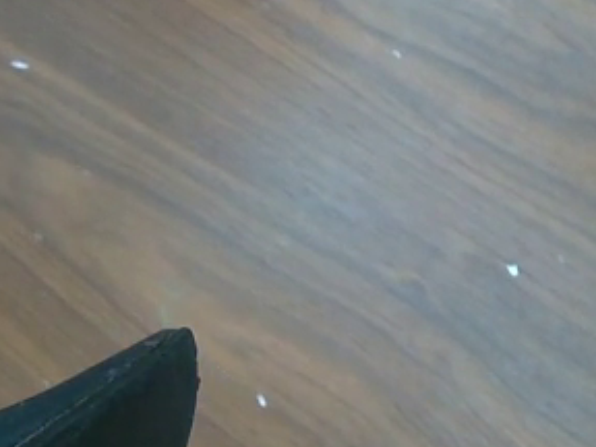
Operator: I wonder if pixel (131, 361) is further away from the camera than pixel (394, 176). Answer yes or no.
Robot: No
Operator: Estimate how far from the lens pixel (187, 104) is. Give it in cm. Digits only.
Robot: 40.3
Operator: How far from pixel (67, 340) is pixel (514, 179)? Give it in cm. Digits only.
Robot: 25.4
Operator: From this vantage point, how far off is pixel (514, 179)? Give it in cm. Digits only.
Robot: 33.1
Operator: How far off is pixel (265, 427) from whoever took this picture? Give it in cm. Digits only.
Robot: 39.8
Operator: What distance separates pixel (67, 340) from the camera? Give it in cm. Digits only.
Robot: 45.1
